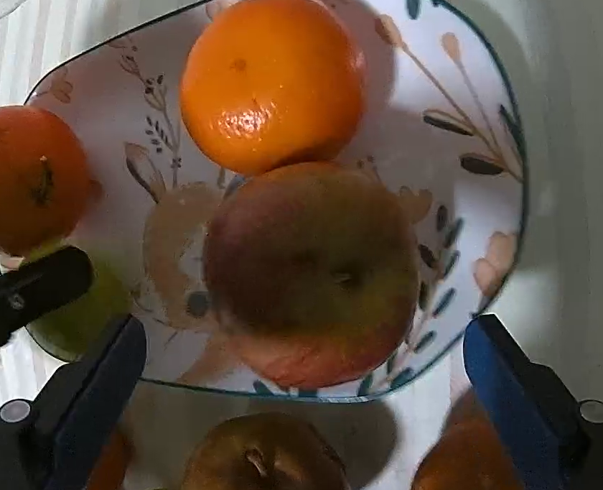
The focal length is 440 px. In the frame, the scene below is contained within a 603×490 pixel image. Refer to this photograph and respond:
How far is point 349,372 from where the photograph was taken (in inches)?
4.28

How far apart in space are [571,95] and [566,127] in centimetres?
1.3

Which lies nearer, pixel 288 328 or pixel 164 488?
pixel 288 328

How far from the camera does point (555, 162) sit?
137 mm

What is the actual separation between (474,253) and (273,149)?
69 millimetres

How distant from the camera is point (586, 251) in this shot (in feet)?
0.439

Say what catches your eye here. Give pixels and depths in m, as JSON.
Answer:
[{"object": "orange", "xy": [274, 84], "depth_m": 0.118}]

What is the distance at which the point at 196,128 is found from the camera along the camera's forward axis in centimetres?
13.6

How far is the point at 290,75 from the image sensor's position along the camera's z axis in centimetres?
11.7

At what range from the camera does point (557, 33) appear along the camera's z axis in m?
0.132

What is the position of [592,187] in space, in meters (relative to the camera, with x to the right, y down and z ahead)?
(0.103, -0.018, 0.132)

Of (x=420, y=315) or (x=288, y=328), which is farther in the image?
(x=420, y=315)

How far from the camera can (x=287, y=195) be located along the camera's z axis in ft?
0.355

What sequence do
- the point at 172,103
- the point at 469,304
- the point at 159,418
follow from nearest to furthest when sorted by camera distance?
the point at 469,304 → the point at 172,103 → the point at 159,418

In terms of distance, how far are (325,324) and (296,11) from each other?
8.8 centimetres

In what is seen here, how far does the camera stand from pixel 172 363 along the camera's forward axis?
0.578ft

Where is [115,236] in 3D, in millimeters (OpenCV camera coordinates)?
(-91, -3, 206)

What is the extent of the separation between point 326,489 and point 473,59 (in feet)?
0.490
